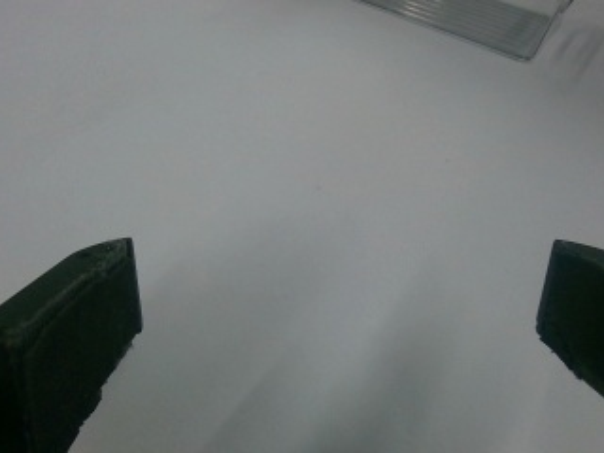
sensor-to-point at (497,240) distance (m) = 0.191
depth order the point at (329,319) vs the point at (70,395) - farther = point at (329,319)
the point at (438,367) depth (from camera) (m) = 0.150
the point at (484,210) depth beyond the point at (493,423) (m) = 0.063
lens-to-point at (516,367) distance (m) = 0.153
